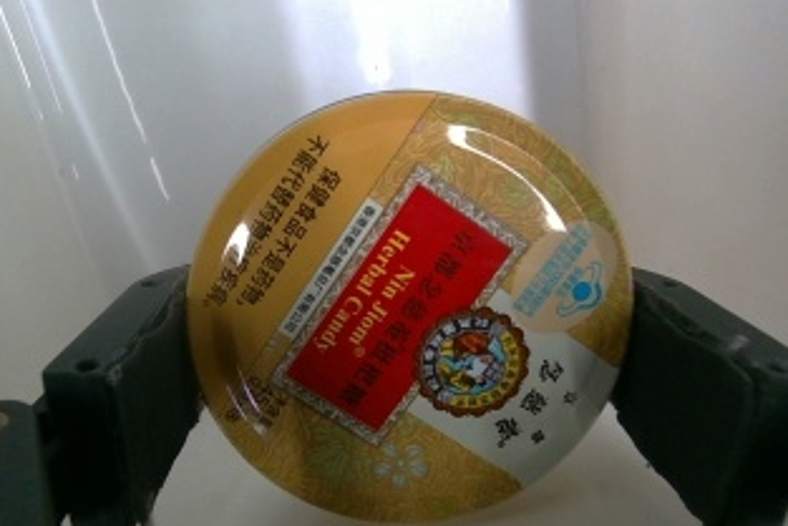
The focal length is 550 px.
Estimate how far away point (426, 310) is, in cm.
8.1
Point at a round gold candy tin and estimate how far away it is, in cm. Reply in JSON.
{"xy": [411, 283], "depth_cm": 8.0}
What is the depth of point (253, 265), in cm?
8.0
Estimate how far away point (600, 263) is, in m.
0.080
